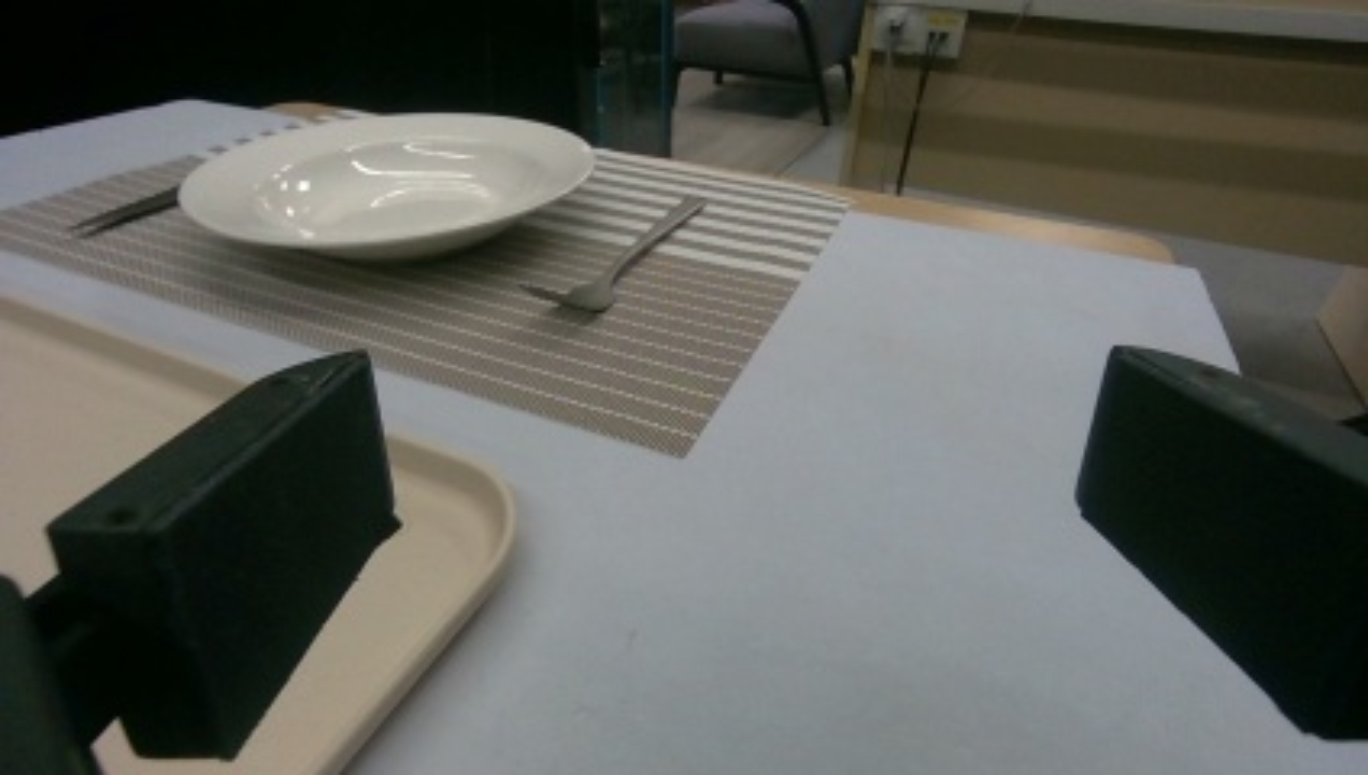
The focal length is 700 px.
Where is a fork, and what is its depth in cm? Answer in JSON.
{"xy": [592, 298], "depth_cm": 33.5}
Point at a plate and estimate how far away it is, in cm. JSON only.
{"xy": [379, 185], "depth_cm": 43.3}
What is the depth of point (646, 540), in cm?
21.4
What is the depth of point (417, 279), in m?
0.351
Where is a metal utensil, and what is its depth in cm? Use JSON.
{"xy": [153, 201], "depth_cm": 42.6}
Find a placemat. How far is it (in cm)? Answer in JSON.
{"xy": [624, 372], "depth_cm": 28.8}
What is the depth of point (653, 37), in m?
1.920
